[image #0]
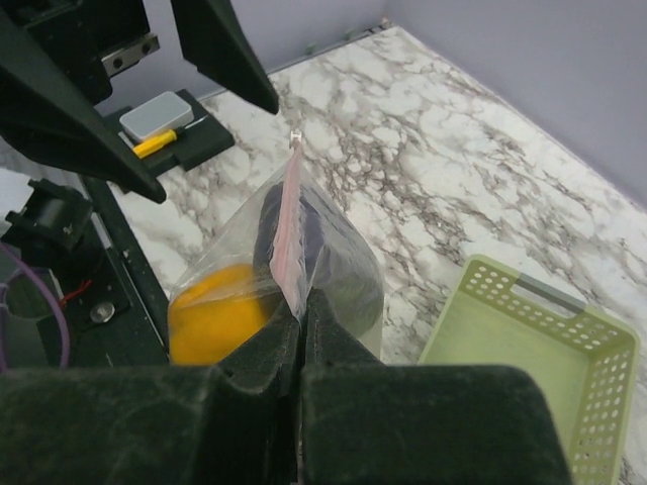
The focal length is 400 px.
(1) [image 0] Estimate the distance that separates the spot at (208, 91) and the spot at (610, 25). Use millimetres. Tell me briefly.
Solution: roughly 698mm
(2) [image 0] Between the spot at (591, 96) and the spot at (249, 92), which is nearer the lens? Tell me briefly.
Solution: Closer: the spot at (249, 92)
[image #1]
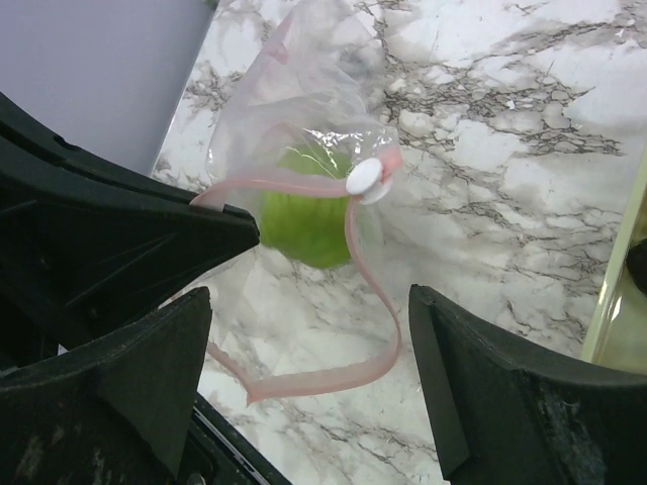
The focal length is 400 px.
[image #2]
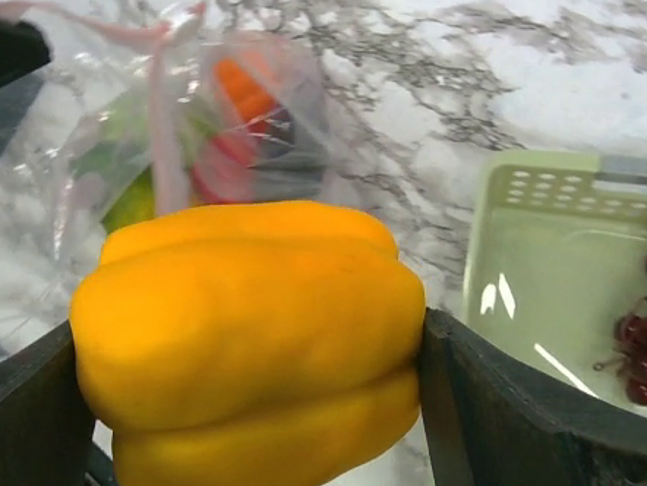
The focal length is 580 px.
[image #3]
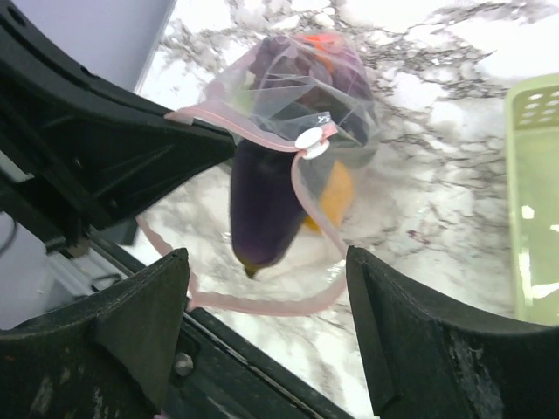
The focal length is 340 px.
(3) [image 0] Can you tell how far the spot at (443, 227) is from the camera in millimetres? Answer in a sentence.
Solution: That's 616mm.
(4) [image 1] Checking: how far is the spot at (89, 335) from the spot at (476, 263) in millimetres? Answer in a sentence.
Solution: It's about 276mm.
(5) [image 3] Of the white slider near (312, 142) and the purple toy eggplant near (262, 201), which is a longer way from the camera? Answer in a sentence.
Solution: It's the purple toy eggplant.
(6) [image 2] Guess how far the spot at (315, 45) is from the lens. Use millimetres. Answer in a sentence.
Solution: I'd estimate 484mm.
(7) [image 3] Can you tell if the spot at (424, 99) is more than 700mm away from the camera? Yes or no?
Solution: no
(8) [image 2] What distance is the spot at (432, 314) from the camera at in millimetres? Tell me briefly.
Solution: Somewhere near 138mm.
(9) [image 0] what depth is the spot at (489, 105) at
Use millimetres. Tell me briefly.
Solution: 770mm.
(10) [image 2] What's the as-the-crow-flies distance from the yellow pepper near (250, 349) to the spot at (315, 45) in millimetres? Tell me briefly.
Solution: Roughly 415mm in a straight line.
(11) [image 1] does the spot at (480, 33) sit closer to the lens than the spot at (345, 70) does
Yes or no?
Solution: yes
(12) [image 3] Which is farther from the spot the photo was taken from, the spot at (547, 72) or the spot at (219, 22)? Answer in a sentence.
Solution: That would be the spot at (219, 22).
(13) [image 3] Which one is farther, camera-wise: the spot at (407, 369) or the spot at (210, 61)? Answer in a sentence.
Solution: The spot at (210, 61) is the farther one.
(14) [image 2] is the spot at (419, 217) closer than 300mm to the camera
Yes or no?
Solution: no
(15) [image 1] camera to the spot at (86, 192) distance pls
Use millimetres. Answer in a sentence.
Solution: It's roughly 128mm from the lens.
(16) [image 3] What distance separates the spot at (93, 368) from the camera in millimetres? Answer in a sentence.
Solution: It's 74mm away.
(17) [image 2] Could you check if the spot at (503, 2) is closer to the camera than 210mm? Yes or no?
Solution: no
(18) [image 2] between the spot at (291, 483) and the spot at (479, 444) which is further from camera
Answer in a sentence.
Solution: The spot at (291, 483) sits farther back.
